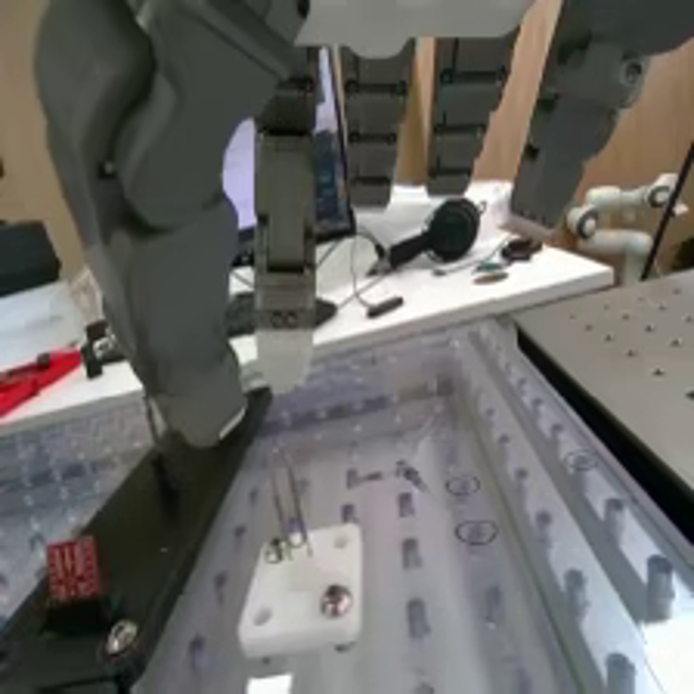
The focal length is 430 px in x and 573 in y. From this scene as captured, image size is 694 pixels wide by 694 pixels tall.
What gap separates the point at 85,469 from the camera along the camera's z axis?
293mm

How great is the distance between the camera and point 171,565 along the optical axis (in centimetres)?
17.2

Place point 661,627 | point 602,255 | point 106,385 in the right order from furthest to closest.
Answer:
1. point 602,255
2. point 106,385
3. point 661,627

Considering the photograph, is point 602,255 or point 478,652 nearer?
point 478,652

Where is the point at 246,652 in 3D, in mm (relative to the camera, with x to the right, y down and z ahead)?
(-34, 74, 134)

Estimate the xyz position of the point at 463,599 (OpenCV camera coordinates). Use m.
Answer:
(0.036, 0.061, 0.136)

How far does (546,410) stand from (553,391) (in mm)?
17

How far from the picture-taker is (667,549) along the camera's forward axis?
13.3 centimetres

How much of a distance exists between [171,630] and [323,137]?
890mm

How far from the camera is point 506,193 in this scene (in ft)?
3.356

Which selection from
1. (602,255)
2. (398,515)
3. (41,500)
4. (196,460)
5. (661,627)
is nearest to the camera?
(661,627)

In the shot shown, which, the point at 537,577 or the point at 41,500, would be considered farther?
the point at 41,500

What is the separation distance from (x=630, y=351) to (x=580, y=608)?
0.558 ft

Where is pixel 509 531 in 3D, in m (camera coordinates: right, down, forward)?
(0.058, 0.051, 0.155)

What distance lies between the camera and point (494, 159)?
7.676 feet

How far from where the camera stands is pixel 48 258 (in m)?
1.242

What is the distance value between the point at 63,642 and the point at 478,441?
17.9cm

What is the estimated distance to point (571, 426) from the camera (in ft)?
0.650

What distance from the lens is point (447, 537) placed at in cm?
15.9

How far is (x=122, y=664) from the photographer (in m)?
0.136

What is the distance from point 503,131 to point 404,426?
7.827 feet

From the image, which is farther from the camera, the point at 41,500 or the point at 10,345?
the point at 10,345

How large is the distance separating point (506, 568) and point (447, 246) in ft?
2.651
